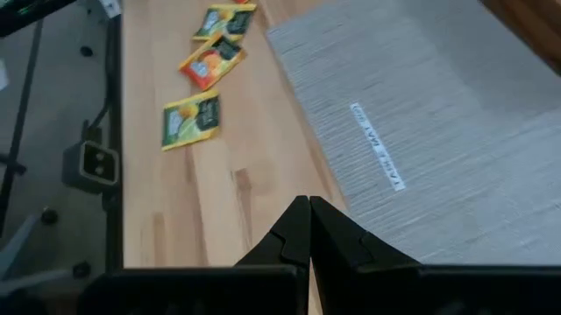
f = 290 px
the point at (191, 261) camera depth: 10.8 in
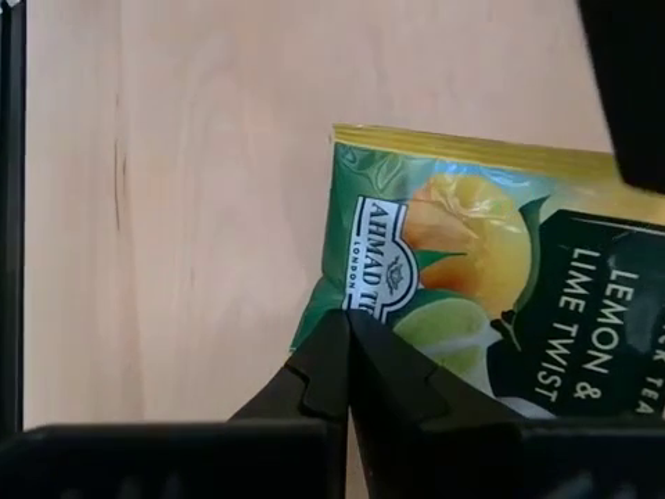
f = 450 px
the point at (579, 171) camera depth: 3.5 in
